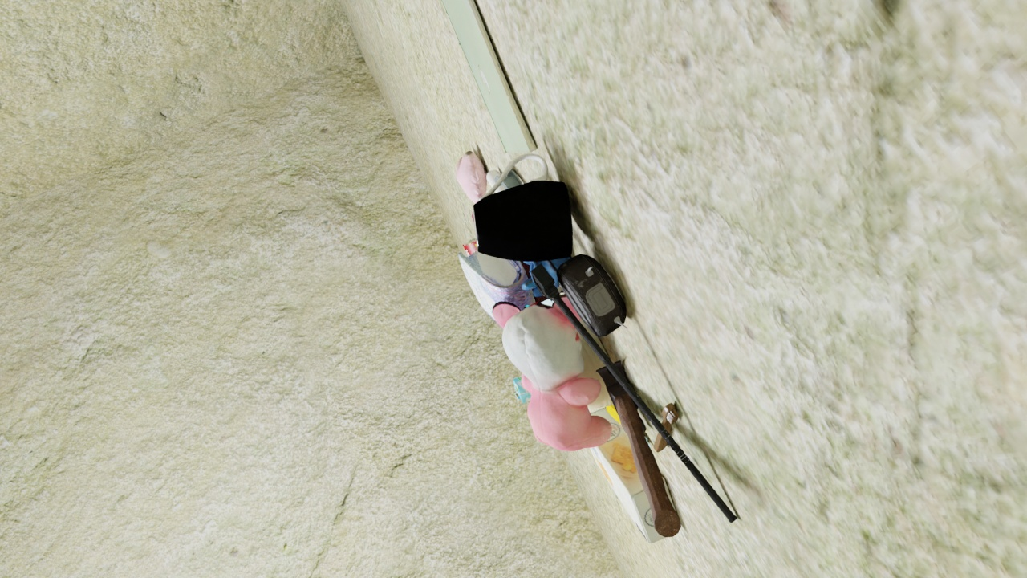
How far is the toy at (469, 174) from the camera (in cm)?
132.5
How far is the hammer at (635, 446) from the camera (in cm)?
82.3
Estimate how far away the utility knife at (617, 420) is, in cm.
107.8
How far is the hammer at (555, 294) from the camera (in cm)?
78.4
